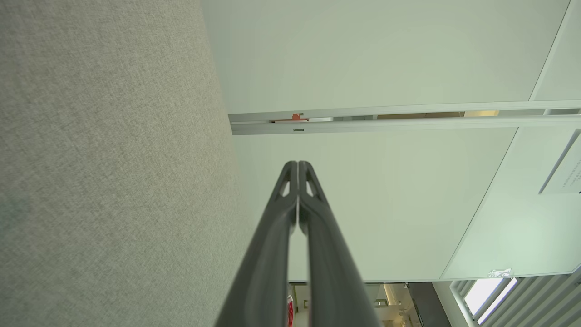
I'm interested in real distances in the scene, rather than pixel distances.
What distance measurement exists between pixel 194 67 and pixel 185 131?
0.093 meters

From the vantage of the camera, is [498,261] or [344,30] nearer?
[344,30]

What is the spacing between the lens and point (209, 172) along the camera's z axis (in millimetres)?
317

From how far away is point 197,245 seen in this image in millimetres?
277

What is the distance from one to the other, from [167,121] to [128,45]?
74 mm

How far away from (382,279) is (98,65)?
1397 millimetres

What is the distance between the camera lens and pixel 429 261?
1.083 m

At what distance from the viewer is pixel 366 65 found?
0.642 metres

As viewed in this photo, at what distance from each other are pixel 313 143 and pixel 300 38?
1.083 ft

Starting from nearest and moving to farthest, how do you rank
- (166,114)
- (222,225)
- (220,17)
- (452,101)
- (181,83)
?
(166,114), (181,83), (222,225), (220,17), (452,101)

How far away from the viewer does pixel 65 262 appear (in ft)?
0.420

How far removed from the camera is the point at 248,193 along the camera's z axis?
89.8 cm

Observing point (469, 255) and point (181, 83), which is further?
point (469, 255)

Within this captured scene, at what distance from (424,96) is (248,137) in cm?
58.6

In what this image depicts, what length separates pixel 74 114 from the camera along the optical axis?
0.135 m

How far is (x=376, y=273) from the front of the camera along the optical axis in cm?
114.6

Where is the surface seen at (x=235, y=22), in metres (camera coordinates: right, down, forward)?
(-0.149, -0.365, 0.599)

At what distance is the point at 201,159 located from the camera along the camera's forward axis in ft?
0.970

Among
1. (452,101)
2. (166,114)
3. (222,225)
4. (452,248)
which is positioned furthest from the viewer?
(452,248)

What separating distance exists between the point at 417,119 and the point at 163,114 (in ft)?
2.452

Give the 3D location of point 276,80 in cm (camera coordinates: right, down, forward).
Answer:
(-4.1, -23.1, 67.7)

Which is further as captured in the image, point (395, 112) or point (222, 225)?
point (395, 112)

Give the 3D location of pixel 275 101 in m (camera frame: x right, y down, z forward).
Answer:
(-0.046, -0.176, 0.713)
